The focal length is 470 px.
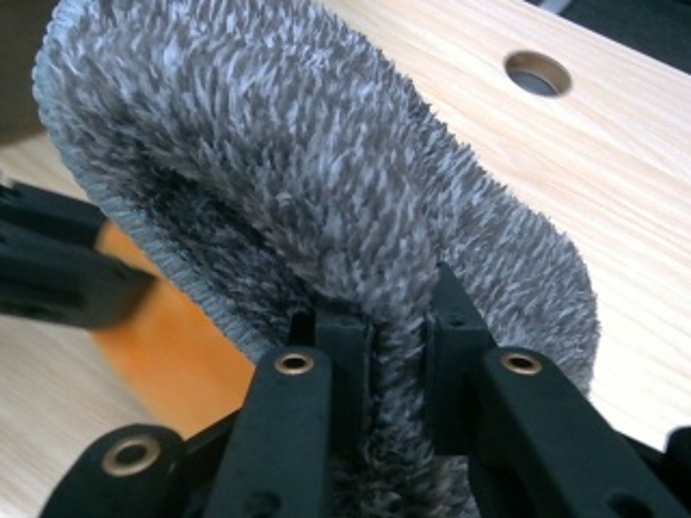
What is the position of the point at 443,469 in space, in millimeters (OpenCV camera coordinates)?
(18, 39, 86)

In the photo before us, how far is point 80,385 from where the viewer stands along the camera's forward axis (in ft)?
0.615

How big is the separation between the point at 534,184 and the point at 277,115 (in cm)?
23.7

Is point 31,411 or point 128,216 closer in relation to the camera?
point 128,216

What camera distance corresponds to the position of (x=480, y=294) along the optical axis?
12.4cm

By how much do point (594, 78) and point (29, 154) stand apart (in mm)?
370

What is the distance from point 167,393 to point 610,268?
0.232 metres

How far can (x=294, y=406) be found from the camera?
61 millimetres

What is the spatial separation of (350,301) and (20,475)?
16.4 cm

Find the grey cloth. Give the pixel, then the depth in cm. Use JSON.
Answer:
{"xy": [316, 184], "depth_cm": 8.0}

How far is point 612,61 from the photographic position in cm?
35.8

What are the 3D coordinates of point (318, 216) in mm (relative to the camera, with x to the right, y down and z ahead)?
(-5, -7, 80)

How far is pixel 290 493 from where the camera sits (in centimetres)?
4.8

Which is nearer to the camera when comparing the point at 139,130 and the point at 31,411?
the point at 139,130

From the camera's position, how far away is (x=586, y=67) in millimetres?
349

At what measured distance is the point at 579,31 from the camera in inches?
14.70

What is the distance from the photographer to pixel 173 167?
0.084 m

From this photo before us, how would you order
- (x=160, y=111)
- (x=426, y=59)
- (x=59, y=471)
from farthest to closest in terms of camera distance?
(x=426, y=59) → (x=59, y=471) → (x=160, y=111)
